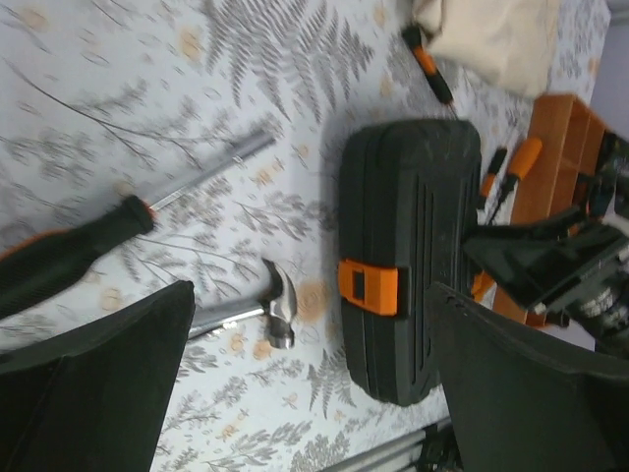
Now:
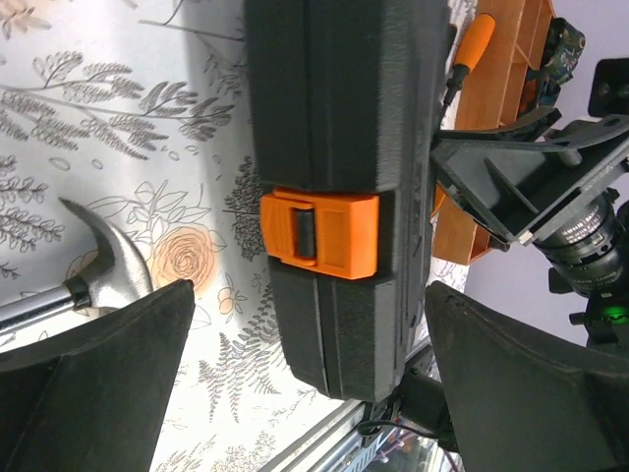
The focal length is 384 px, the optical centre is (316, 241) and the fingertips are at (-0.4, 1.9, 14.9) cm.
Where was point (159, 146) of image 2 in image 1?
[307, 234]
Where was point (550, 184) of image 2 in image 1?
[559, 272]
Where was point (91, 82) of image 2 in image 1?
[284, 203]
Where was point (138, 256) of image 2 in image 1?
[292, 290]
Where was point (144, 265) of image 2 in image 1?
[295, 296]
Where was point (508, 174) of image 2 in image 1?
[520, 263]
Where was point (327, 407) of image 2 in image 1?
[390, 433]
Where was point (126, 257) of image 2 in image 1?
[287, 290]
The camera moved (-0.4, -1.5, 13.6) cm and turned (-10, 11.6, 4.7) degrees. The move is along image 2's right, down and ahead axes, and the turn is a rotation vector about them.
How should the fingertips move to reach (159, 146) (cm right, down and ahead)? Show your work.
Same point in image 1: (307, 234)
Lens distortion: small
Corrected for the turn = (307, 234) rotated by (10, -11.6, -4.7) degrees = (223, 169)
Disparity in x = 223 - 159 = 64 px
Pixels from centre = 223 - 316 = -93 px
Depth = (focal length * move right - pixels from centre * move ahead) / disparity = (384 * (-0.4) - (-93) * 13.6) / 64 = (-153.6 - (-1264.8)) / 64 = 1111.2 / 64 = 17.4 cm
Right of the camera = (x - centre x) * depth / focal length = (159 - 316) * 17.4 / 384 = -7.1 cm
Down from the camera = (y - centre y) * depth / focal length = (146 - 241) * 17.4 / 384 = -4.3 cm
From the fingertips = (right, down, depth) - fingertips = (-7.1, -4.3, 17.4) - (-0.4, 1.9, 14.9) = (-6.7, -6.2, 2.5) cm
Between the fingers? no
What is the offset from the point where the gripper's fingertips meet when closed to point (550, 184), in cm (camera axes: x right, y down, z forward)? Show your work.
Same point in image 1: (559, 272)
Lens distortion: small
Corrected for the turn = (559, 272) rotated by (10, -11.6, -4.7) degrees = (461, 190)
Disparity in x = 461 - 550 = -89 px
Pixels from centre = 461 - 316 = 145 px
Depth = (focal length * move right - pixels from centre * move ahead) / disparity = (384 * (-0.4) - 145 * 13.6) / (-89) = (-153.6 - 1972) / (-89) = -2125.6 / (-89) = 23.9 cm
Right of the camera ~ 14.8 cm
Down from the camera ~ -3.6 cm
From the fingertips = (right, down, depth) - fingertips = (14.8, -3.6, 23.9) - (-0.4, 1.9, 14.9) = (15.2, -5.5, 9.0) cm
Between the fingers? no
